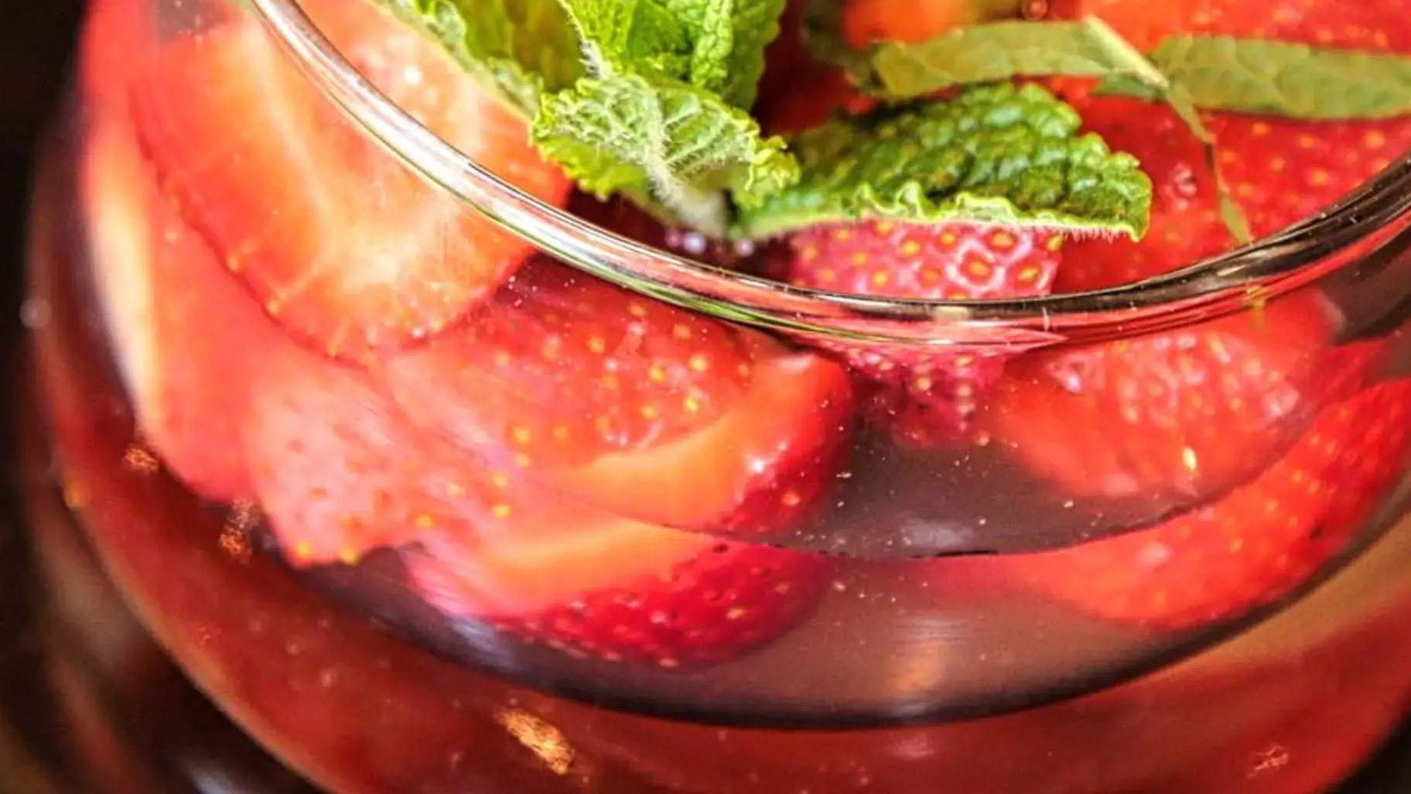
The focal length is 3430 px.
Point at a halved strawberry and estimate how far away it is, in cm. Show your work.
Location: (633, 402)
Opposite edges: (396, 356), (842, 449)
Span in pixels = √((842 - 396)² + (449 - 356)²) = 456 px
Actual span ≈ 2.4 cm
Depth = focal length × actual span / span in pixels = 3430 × 2.4 / 456 = 18.1 cm
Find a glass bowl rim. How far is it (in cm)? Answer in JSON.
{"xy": [1166, 289], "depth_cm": 17.5}
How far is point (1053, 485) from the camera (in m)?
0.183
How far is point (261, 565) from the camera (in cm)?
19.8
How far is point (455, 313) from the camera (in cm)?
18.2
